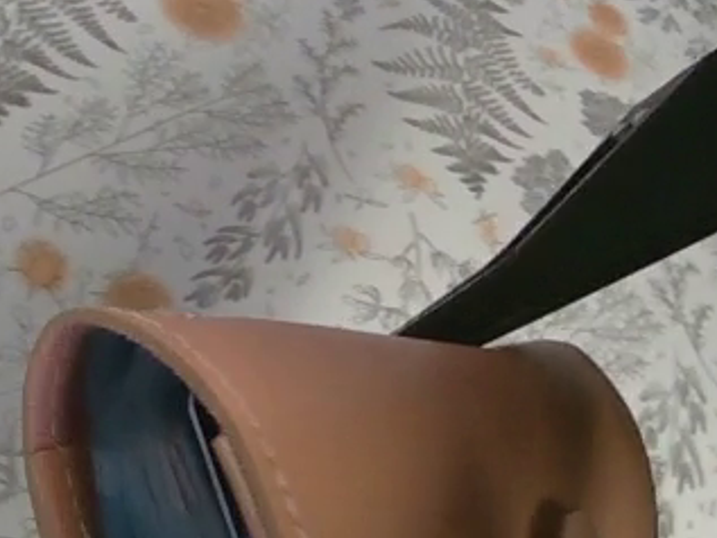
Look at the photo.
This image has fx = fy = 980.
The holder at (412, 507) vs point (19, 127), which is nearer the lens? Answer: The holder at (412, 507)
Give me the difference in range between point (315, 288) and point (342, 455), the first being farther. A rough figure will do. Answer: 31 cm
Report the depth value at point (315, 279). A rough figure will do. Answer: 41 cm
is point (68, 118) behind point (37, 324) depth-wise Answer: Yes
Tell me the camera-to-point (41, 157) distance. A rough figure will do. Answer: 39 cm
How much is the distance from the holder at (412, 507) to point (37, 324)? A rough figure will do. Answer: 27 cm
